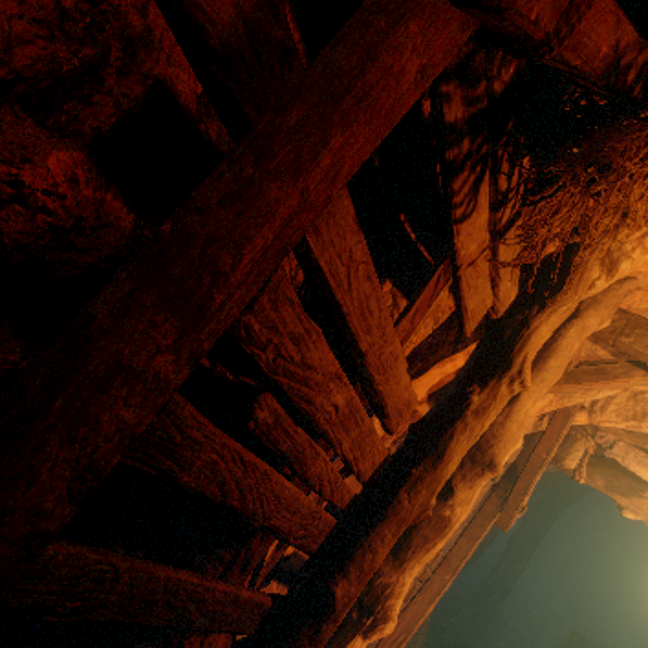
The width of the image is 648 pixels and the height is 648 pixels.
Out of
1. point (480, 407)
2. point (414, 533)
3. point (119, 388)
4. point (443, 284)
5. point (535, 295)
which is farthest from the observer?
point (414, 533)

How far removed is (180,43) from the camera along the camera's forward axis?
3.83ft

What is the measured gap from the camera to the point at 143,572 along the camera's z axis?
1.94 meters

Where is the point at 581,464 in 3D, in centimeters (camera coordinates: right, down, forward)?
(285, 159, 690)

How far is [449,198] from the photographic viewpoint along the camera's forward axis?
2422 millimetres

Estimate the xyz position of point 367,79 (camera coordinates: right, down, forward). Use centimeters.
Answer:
(9, -55, 136)

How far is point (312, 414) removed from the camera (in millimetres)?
2405

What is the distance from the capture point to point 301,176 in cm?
132

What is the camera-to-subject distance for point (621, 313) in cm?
510

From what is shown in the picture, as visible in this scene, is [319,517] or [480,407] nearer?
[319,517]

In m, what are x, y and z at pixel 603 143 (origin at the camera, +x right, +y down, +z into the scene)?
(1.10, -0.72, 2.50)

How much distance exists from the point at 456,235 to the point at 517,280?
116 cm

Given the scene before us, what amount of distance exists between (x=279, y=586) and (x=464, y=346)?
3.14 meters

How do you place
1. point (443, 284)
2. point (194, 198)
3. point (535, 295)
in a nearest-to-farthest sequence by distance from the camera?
point (194, 198), point (443, 284), point (535, 295)

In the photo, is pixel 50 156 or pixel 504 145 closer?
pixel 50 156

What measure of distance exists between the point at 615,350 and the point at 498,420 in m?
1.57

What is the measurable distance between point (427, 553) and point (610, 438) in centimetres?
454

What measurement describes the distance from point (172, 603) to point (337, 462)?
6.38 ft

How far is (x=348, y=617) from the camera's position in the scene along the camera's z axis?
4.15 metres

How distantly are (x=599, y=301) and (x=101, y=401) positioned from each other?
178 inches

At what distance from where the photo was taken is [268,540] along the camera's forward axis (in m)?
2.88

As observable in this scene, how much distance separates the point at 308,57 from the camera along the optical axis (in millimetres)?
1949
